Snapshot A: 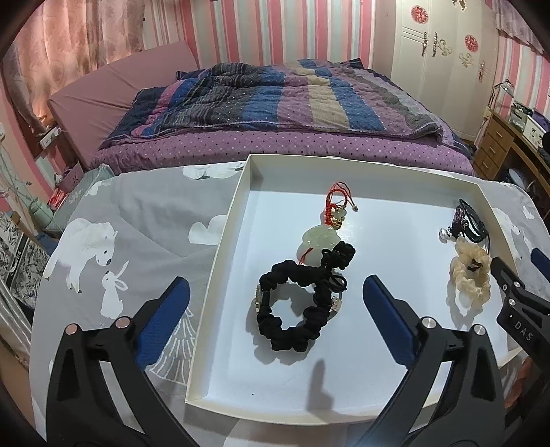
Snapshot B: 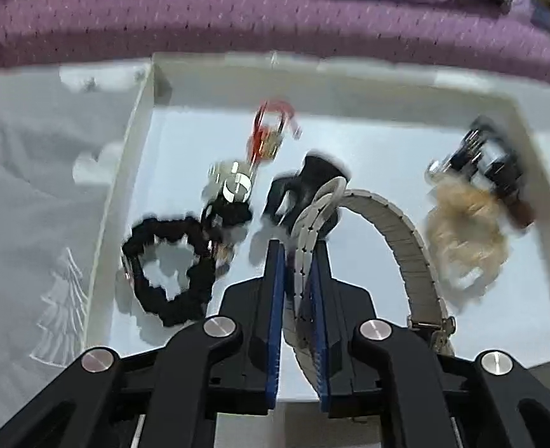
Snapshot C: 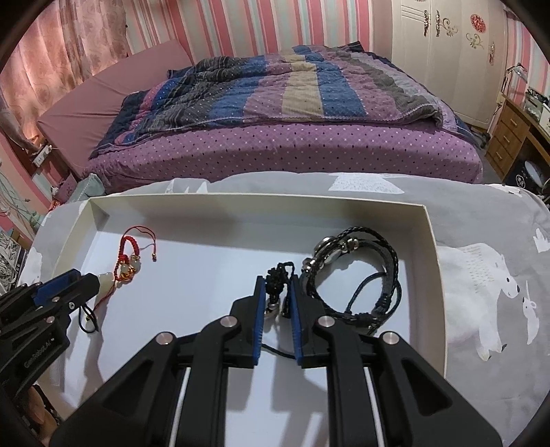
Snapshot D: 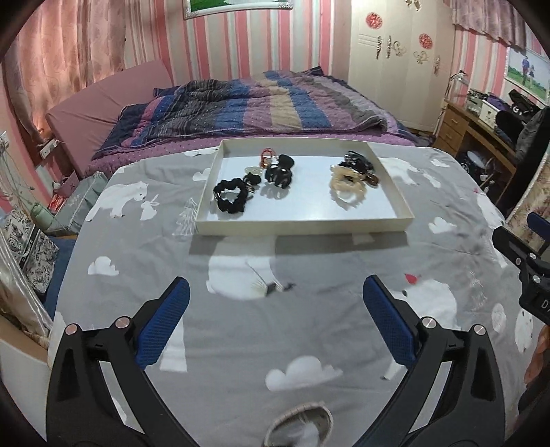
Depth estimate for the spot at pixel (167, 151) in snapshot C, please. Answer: approximately 32 inches
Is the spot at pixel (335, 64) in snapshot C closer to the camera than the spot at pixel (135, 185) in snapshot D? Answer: no
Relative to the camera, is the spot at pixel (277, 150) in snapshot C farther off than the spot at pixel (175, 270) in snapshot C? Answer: yes
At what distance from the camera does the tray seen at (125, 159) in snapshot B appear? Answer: approximately 10 inches
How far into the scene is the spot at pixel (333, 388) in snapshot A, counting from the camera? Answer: approximately 5 inches
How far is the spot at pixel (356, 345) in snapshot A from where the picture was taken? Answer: approximately 5 inches
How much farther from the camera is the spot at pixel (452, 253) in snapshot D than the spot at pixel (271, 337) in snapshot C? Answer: 6 inches
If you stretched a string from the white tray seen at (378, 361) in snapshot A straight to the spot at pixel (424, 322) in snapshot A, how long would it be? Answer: approximately 4 inches
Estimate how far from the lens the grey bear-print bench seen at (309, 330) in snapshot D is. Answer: approximately 9 inches
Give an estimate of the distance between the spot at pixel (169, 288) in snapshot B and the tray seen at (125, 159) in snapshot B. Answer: approximately 4 inches
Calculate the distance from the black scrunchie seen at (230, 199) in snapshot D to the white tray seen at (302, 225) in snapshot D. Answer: approximately 5 inches
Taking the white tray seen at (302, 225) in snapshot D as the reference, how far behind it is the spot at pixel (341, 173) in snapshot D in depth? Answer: approximately 4 inches
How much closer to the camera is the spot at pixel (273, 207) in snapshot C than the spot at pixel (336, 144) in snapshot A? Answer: 27 inches
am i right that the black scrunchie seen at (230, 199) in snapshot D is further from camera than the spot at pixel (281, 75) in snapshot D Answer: no
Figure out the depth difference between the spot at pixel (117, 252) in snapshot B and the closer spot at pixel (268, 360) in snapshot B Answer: approximately 6 inches
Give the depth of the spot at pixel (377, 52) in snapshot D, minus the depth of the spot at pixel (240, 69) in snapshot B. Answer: 53 inches
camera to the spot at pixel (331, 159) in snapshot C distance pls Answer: approximately 29 inches
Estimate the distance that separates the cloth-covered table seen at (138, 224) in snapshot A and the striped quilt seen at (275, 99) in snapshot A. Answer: approximately 41 inches
